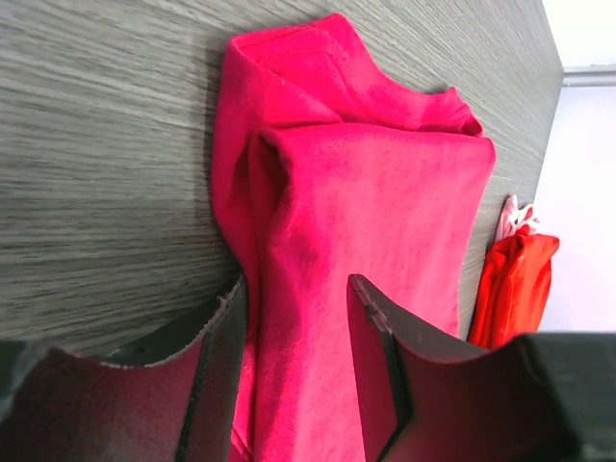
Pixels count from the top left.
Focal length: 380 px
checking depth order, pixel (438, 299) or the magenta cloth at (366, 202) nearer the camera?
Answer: the magenta cloth at (366, 202)
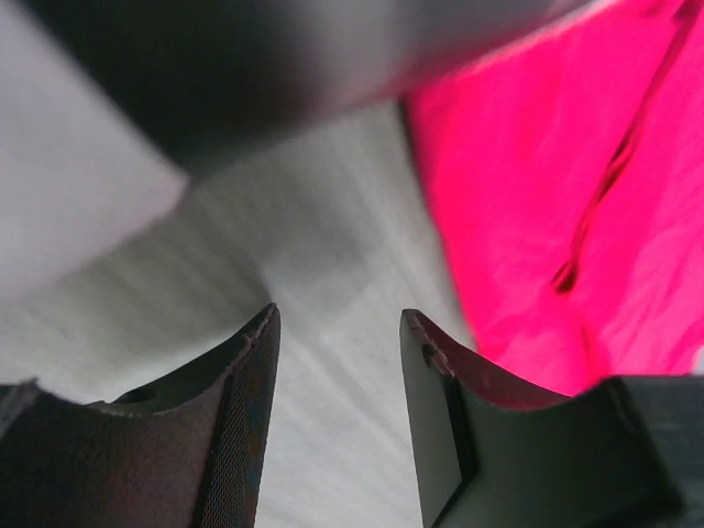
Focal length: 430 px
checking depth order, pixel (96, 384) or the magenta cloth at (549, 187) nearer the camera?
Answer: pixel (96, 384)
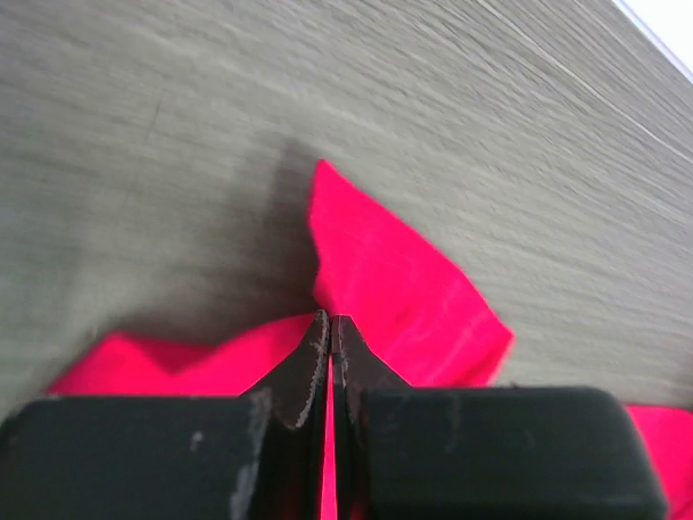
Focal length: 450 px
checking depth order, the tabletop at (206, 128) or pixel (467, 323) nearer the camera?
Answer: the tabletop at (206, 128)
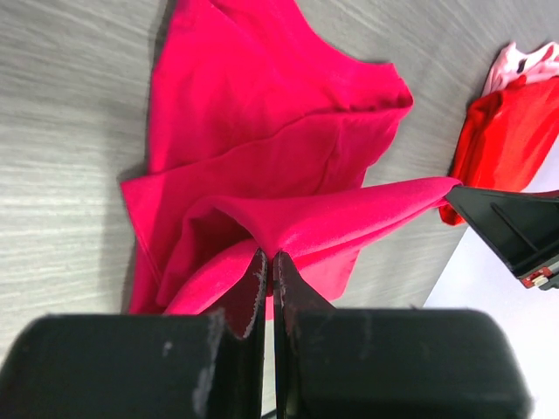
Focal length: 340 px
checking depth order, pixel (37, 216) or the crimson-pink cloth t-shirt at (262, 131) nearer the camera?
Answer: pixel (37, 216)
